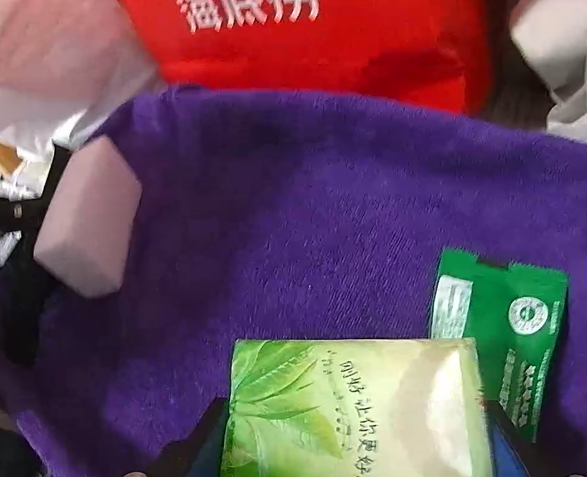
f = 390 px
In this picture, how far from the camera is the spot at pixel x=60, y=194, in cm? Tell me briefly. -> It's about 18.6 centimeters away.
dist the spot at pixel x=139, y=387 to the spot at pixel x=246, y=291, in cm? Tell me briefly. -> approx 6.8 centimeters
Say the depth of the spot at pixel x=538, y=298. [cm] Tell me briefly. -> About 12.8 centimeters from the camera.
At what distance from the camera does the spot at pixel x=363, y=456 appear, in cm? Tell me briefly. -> 8.4 centimeters or so.
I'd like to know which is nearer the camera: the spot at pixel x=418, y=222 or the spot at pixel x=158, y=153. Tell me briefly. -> The spot at pixel x=418, y=222, it seems.
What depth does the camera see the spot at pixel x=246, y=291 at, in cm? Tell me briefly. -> About 17.5 centimeters.
